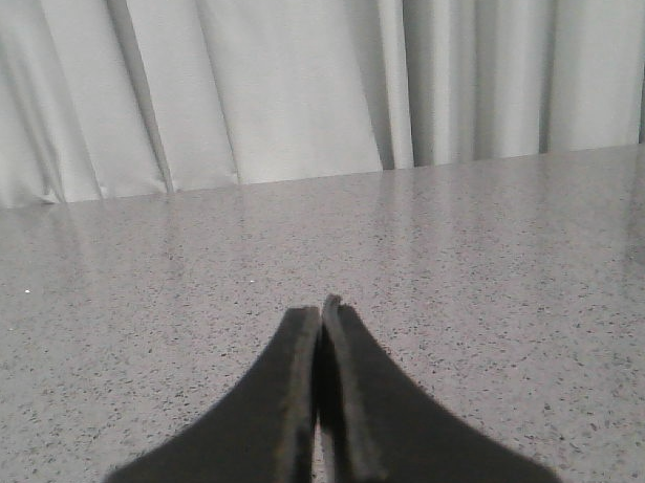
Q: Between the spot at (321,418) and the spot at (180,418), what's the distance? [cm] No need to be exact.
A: 17 centimeters
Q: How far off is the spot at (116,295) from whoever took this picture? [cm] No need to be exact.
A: 40 centimeters
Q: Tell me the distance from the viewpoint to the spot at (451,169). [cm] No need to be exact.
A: 66 centimeters
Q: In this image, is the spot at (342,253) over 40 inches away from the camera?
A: no
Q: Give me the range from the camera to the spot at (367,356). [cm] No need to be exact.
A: 9 centimeters
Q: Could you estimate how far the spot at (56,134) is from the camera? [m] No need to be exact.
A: 0.65 meters
